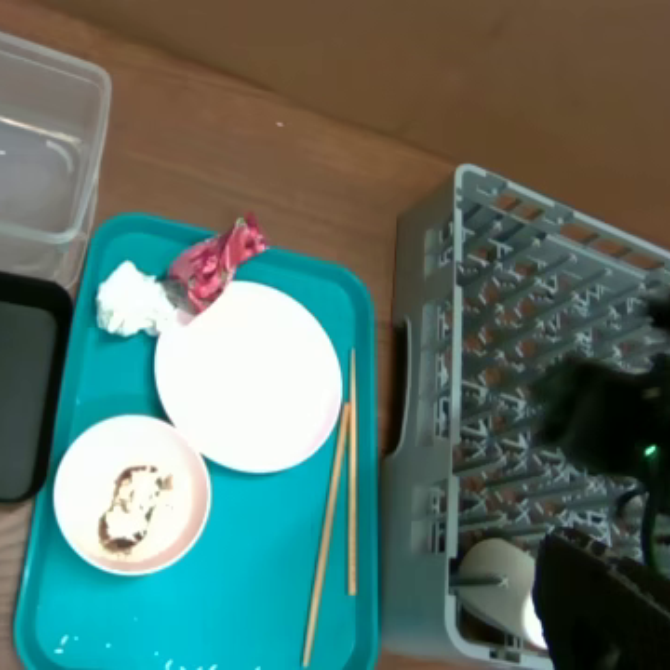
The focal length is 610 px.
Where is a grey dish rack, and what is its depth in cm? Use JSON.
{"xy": [527, 281], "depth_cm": 72.3}
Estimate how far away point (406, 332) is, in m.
0.665
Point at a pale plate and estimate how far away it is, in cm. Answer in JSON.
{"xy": [250, 373], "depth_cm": 58.6}
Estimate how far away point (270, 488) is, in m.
0.553
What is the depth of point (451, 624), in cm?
46.4
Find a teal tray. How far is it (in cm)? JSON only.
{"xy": [207, 615], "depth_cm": 49.3}
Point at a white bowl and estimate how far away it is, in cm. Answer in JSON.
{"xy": [129, 440], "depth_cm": 49.1}
